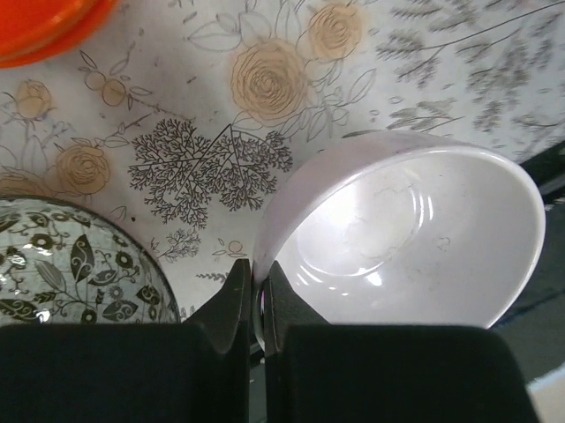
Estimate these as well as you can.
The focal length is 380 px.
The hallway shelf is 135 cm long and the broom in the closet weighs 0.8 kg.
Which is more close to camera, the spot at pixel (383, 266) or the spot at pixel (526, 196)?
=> the spot at pixel (526, 196)
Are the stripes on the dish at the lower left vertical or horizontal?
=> That dish isn't striped; it has a pattern of leaves and flowers.
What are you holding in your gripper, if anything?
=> A white bowl
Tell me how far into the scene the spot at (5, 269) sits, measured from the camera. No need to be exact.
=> 18 cm
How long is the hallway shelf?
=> The hallway shelf is 135 cm long.
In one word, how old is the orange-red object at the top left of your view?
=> Unknown
